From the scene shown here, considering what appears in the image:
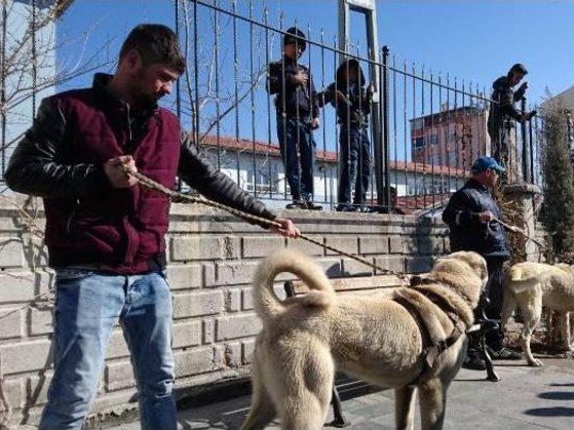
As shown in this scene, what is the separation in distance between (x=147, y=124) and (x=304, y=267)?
1093 mm

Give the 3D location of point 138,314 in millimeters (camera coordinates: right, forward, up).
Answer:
(-684, 2580, -458)

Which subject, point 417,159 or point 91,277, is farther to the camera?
point 417,159

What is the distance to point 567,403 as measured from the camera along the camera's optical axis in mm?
4774

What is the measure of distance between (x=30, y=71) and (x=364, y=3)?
5668 millimetres

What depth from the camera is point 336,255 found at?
607 cm

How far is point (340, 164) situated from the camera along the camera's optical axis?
6792 mm

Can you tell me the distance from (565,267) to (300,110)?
3.81 meters

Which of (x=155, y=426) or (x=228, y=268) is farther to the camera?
(x=228, y=268)

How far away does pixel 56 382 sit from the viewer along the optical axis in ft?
7.44

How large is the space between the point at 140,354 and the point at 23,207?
1933 millimetres

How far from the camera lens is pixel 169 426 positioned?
266 cm

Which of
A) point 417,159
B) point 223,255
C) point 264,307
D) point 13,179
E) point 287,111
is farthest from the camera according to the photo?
point 417,159

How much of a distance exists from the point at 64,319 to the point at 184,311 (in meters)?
2.50

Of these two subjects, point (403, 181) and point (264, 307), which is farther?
point (403, 181)

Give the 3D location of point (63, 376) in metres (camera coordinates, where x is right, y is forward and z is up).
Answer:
(-0.90, 2.26, -0.65)

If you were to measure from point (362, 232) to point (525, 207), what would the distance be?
10.2 ft

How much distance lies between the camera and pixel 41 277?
403 centimetres

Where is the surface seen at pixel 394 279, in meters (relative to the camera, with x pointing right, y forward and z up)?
(0.93, 4.81, -0.56)

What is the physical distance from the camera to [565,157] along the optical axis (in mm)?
9486

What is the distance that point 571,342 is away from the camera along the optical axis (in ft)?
23.1

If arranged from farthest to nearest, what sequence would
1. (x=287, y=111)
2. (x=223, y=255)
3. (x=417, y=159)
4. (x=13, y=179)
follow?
(x=417, y=159)
(x=287, y=111)
(x=223, y=255)
(x=13, y=179)

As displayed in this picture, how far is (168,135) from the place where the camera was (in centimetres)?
268
